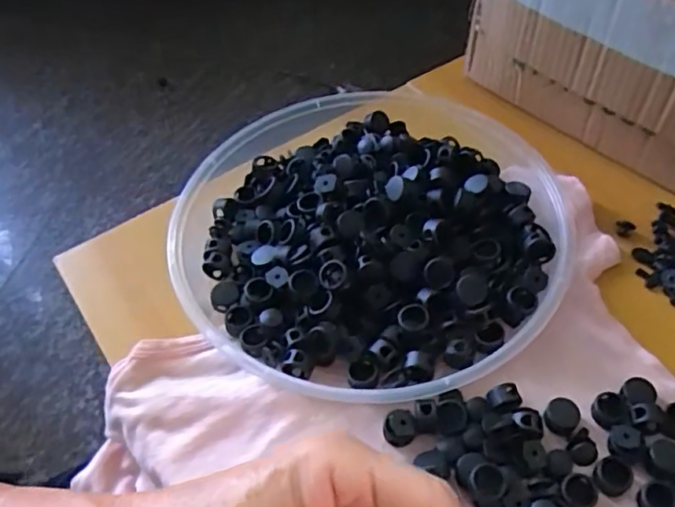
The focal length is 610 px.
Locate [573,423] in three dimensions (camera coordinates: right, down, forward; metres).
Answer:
(0.123, 0.088, 0.312)

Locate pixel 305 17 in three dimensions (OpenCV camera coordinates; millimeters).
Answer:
(-76, -564, 1454)

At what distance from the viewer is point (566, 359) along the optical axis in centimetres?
33.6

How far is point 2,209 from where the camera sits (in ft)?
3.711

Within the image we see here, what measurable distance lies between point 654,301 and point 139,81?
1.252 meters

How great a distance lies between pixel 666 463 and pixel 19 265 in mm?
1039

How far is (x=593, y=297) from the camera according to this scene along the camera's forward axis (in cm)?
35.7

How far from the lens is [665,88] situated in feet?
1.167

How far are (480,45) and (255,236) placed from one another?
23.7 cm

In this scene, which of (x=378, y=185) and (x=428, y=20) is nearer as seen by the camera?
(x=378, y=185)

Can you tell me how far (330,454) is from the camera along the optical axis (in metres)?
0.225

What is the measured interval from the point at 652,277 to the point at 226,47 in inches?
47.23

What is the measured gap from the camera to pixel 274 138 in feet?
1.463

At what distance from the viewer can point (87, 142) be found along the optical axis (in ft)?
3.965

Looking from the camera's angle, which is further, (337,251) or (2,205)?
(2,205)

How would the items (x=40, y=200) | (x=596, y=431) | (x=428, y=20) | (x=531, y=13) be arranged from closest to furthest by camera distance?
(x=596, y=431)
(x=531, y=13)
(x=40, y=200)
(x=428, y=20)

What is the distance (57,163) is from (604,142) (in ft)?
3.500

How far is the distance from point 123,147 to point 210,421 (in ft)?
3.315

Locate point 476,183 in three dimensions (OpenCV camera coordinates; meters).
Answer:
(0.088, -0.045, 0.381)

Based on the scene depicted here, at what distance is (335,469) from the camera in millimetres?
221

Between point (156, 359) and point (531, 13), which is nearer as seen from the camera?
point (156, 359)

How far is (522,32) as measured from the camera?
41.5cm

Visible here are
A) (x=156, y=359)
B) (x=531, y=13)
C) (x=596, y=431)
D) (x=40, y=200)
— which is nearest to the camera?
(x=596, y=431)
